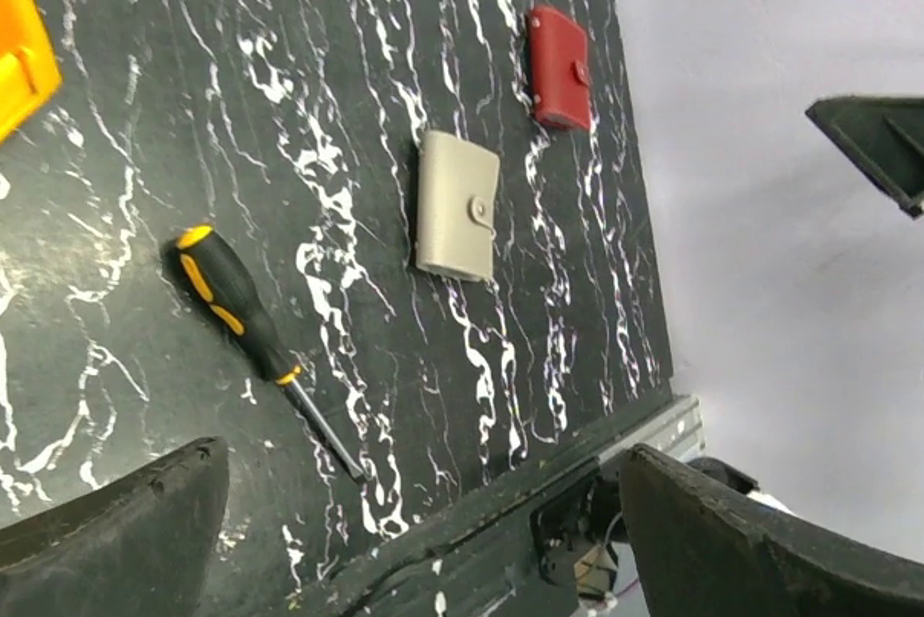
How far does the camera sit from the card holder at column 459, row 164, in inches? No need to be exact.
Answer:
Somewhere near 20 inches.
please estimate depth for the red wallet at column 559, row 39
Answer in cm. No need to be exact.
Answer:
About 64 centimetres.
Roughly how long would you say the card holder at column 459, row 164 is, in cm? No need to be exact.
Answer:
Approximately 11 centimetres.
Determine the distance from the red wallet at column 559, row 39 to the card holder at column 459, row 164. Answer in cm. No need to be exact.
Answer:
Estimated: 23 centimetres.
